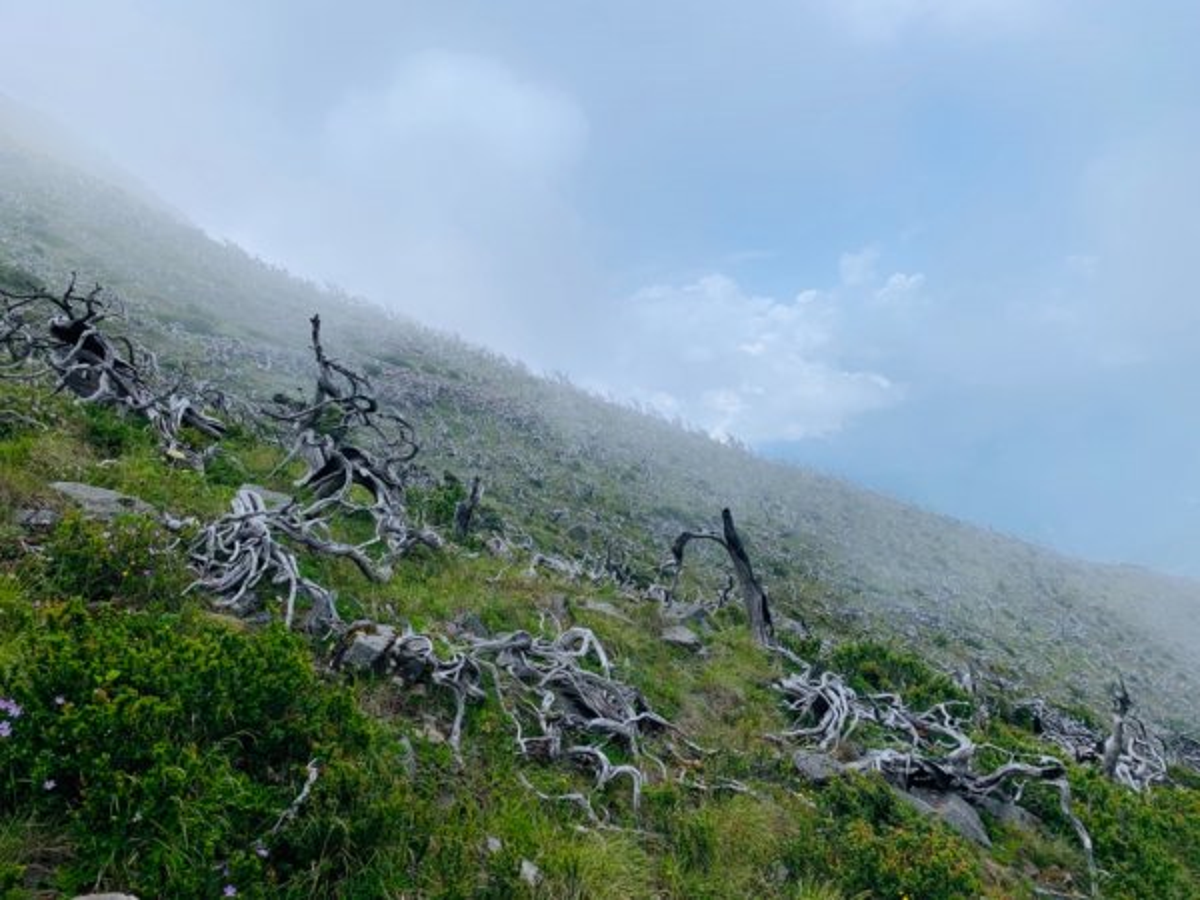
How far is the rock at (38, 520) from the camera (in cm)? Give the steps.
Edges: (16, 518), (60, 518)
Real size ~ 34.5 cm
Apparent size = 60 - 16 = 44 px
Focal length ~ 740 px
Distance from the camera = focal length * real size / apparent size = 740 * 34.5 / 44 = 580.2 cm
